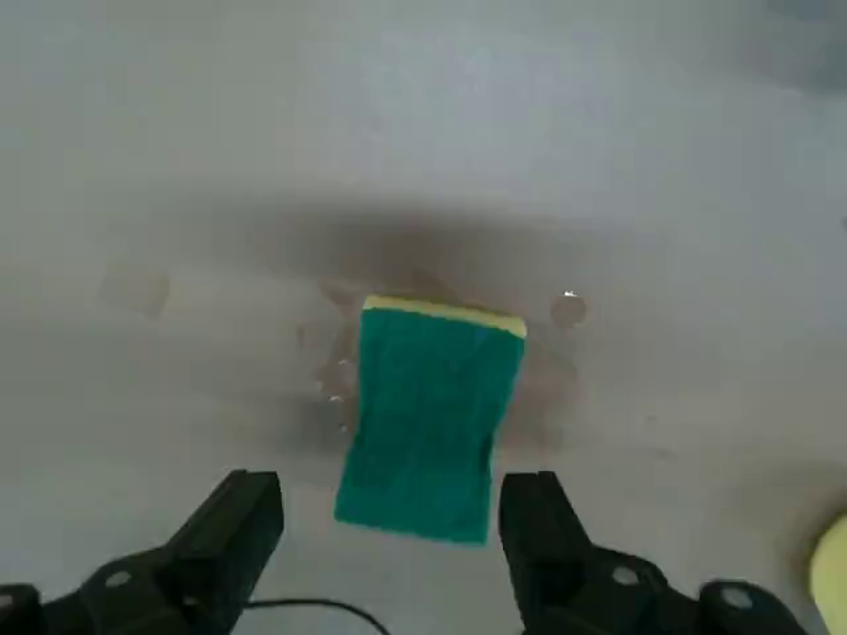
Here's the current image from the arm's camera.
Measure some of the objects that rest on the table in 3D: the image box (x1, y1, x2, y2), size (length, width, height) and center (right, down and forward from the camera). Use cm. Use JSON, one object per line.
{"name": "green sponge", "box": [335, 296, 525, 544], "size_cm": [10.0, 6.6, 3.4], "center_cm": [0.2, 4.3, 22.7]}

